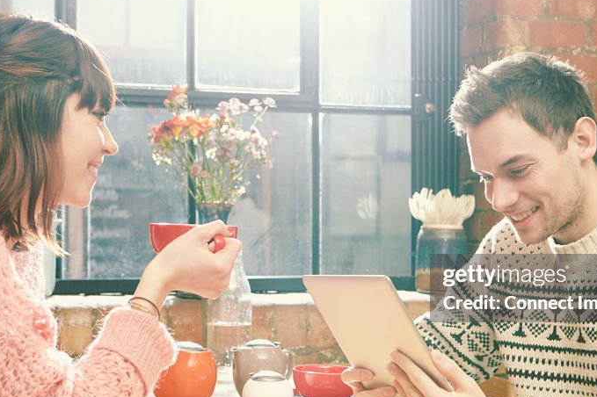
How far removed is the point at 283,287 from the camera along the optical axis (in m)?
2.66

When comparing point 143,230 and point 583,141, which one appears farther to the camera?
point 143,230

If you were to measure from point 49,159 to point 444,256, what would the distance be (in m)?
1.51

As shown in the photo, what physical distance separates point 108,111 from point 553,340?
2.98 feet

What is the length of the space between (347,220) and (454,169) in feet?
1.25

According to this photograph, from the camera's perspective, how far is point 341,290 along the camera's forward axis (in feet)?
4.08

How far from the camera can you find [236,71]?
2.70 meters

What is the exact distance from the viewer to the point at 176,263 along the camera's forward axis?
1292mm

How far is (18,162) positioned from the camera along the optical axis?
1.22 metres

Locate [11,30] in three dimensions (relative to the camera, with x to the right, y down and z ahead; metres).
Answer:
(-0.41, -0.24, 1.23)

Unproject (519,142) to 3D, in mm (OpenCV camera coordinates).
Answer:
(400, -101, 1523)

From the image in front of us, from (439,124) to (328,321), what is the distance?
4.84 feet

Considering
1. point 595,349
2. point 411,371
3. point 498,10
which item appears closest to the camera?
point 411,371

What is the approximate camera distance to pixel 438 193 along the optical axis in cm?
263

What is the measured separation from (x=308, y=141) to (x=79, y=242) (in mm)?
769

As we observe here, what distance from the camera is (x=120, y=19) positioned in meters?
2.62

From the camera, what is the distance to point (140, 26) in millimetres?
2633

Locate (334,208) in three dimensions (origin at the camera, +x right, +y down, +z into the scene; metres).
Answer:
(0.12, 0.03, 2.74)

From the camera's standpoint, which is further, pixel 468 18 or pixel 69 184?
pixel 468 18

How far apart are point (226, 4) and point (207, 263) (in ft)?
5.15

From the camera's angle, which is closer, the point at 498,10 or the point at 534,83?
the point at 534,83

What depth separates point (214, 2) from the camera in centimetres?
269

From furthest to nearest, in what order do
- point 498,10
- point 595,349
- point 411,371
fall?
point 498,10 > point 595,349 > point 411,371
